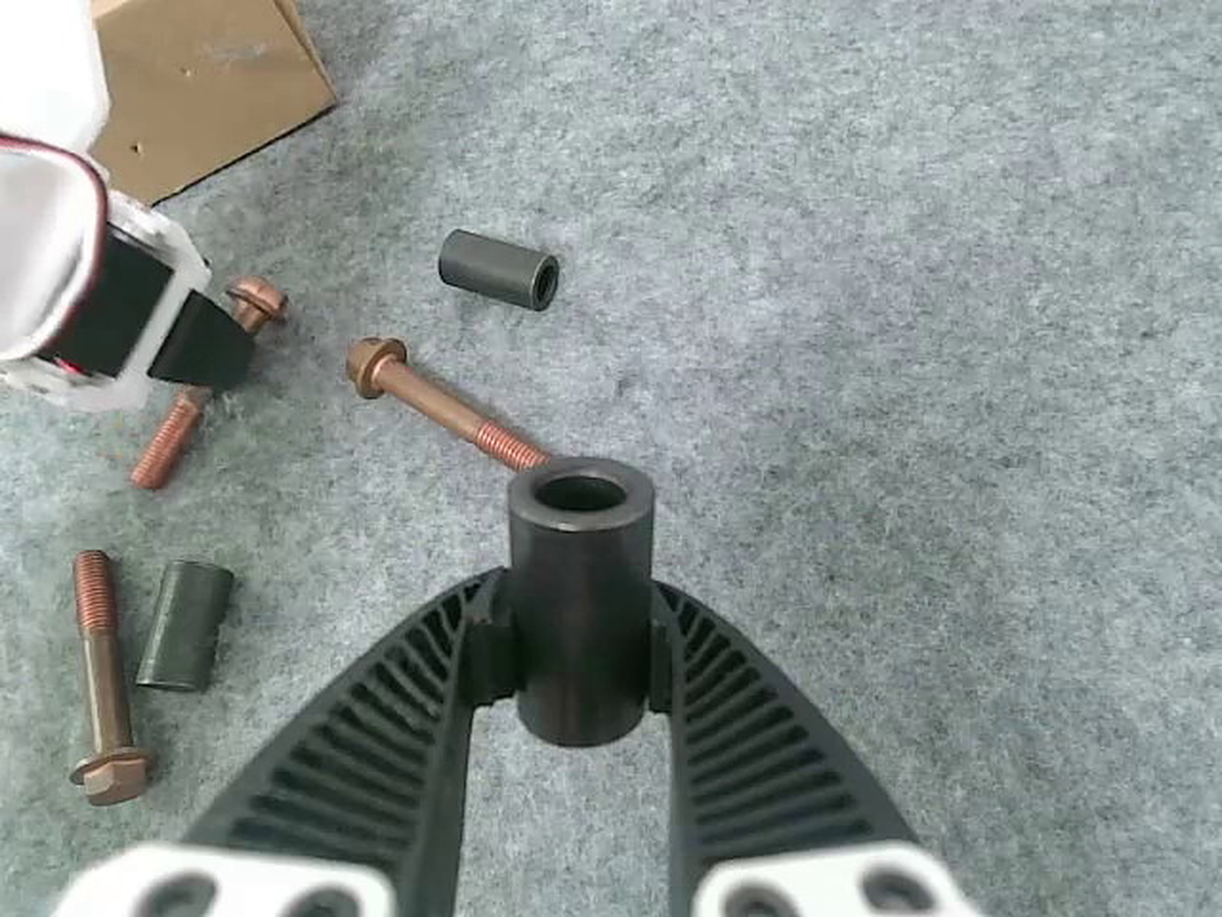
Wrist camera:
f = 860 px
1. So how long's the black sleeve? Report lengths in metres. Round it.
0.04
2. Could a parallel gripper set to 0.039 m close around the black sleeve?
yes
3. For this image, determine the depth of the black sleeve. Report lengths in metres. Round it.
0.11
